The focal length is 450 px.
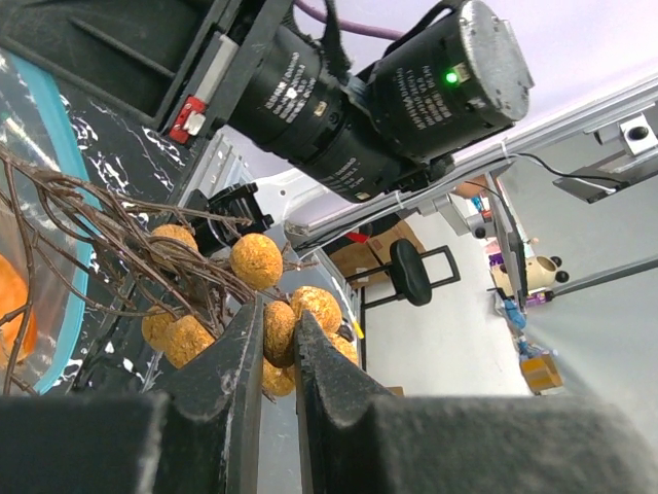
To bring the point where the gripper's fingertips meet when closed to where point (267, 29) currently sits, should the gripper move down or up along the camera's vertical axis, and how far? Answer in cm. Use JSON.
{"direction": "up", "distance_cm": 11.3}

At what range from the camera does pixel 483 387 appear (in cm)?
255.2

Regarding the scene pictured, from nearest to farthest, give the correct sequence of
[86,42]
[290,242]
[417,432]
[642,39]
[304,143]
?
1. [417,432]
2. [86,42]
3. [304,143]
4. [642,39]
5. [290,242]

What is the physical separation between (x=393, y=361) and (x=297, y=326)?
2872 mm

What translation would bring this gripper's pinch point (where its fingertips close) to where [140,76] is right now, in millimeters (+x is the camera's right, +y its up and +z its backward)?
(-65, 95, -39)

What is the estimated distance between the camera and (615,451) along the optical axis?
0.033 meters

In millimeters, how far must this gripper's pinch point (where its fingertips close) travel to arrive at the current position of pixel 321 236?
821

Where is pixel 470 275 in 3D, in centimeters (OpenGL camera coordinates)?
(91.2, -18.5, -300.0)

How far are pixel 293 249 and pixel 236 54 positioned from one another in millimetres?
801

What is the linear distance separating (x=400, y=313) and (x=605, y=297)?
118.0 cm

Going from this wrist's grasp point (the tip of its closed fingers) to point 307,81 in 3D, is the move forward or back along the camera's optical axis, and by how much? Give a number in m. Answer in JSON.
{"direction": "forward", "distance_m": 0.065}

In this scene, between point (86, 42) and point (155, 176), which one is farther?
point (155, 176)

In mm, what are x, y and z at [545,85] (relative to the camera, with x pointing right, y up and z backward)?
(356, 266, -773)

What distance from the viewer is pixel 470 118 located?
0.645 feet

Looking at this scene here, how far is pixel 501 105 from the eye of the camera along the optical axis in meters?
0.190

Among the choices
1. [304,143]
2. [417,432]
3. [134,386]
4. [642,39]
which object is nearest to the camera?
[417,432]

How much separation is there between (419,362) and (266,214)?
241.7cm

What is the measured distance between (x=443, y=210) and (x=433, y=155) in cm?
72.7

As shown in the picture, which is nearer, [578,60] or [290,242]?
[578,60]

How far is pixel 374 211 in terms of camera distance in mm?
918

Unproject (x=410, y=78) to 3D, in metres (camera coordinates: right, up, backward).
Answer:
(0.035, 0.073, -0.199)

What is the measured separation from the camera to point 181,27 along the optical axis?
0.622 ft

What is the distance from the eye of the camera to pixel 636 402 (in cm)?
238.7

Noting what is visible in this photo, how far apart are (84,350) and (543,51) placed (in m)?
0.781

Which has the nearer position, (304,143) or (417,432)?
(417,432)

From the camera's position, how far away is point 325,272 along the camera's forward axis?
1070 mm

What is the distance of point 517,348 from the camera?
2674 millimetres
